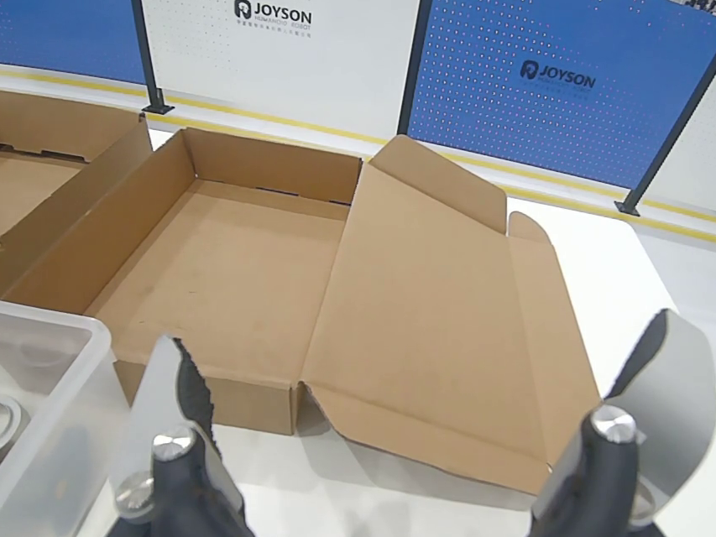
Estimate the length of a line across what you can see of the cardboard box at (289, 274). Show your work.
Actual size ≈ 48.6 cm
Edge pixels: (64, 224), (580, 340)
Apparent size = √((580 - 64)² + (340 - 224)²) = 529 px
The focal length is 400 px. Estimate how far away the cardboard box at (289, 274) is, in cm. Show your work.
Distance from the camera = focal length · actual size / apparent size = 400 · 48.6 / 529 = 36.7 cm
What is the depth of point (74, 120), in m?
0.456
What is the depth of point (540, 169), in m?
2.417
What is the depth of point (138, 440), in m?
0.084
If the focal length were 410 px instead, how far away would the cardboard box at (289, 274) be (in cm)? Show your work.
Distance from the camera = focal length · actual size / apparent size = 410 · 48.6 / 529 = 37.7 cm
